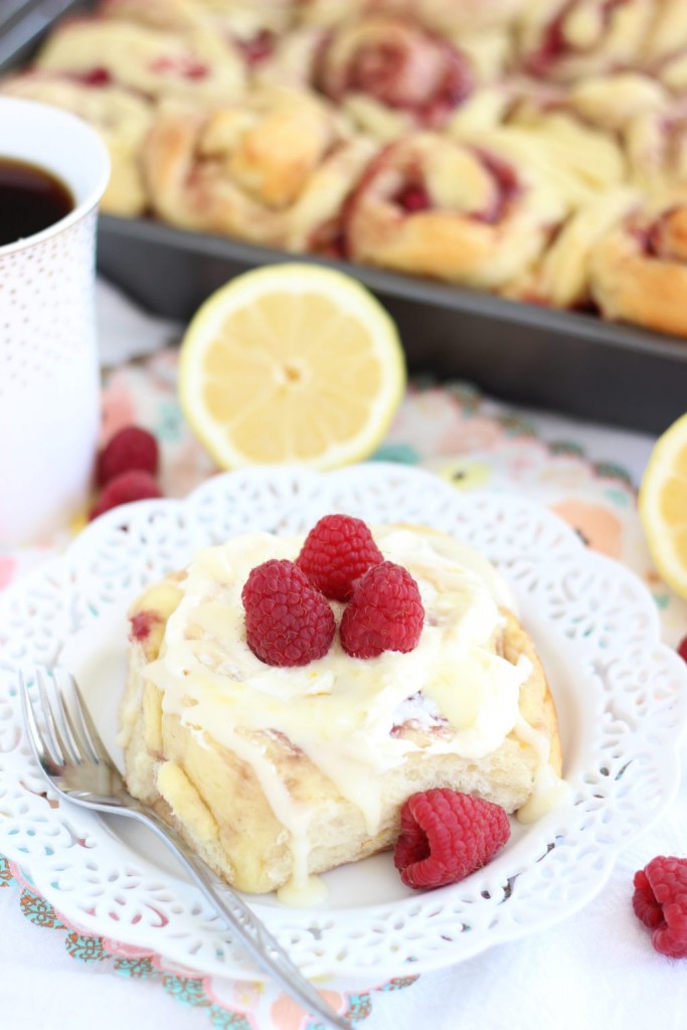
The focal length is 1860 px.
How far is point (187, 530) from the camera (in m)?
0.441
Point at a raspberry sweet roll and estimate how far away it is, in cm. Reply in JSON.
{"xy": [331, 709], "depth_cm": 36.6}
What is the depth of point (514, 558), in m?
0.436
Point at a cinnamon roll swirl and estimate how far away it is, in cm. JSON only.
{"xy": [251, 167], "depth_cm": 52.9}
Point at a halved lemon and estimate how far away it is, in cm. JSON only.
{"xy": [291, 369], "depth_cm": 49.1}
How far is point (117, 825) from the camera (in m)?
0.381
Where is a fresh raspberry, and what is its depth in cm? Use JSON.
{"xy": [447, 837], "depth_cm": 35.6}
